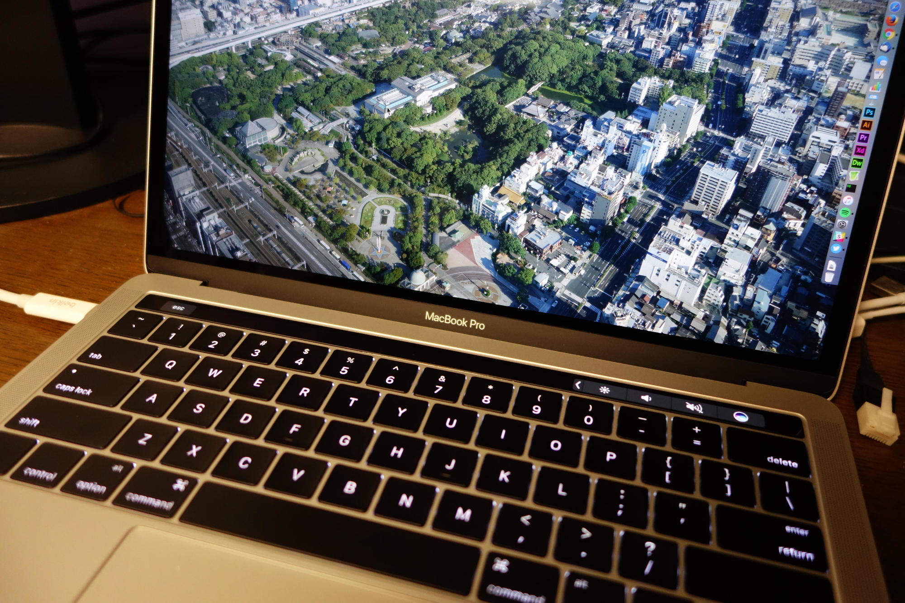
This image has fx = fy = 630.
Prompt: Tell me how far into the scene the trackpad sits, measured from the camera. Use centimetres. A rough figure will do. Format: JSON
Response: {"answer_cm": 19}

